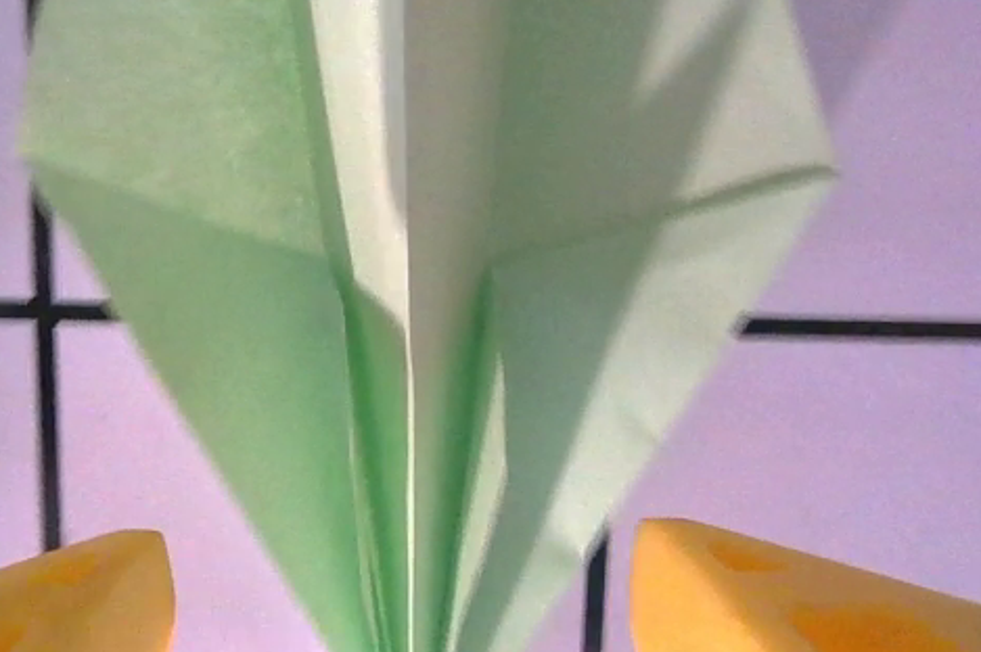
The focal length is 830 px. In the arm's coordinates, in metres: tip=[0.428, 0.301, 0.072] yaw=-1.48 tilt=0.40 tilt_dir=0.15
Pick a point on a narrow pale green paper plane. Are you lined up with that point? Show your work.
Narrow pale green paper plane: at (427, 143)
Spot straight below the gripper: (400, 455)
Offset right in the picture ≈ 0.006 m
Offset up in the picture ≈ 0.051 m
Picture right, in the arm's axes = (cos(yaw), sin(yaw)) = (cos(-1.48), sin(-1.48)) = (0.091, -0.996)
Picture up, in the arm's axes = (-sin(yaw), cos(yaw)) = (0.996, 0.091)
Move = offset right × picture right + offset up × picture up = 0.006 × (0.091, -0.996) + 0.051 × (0.996, 0.091) = (0.051, -0.001) m
Target = tip + move = (0.428, 0.301) + (0.051, -0.001) = (0.479, 0.300) m
Distance to move = √(0.051² + (-0.001)²) = 0.051 m
Lined up (within 0.02 m)? 0.051 ≥ 0.02, so no
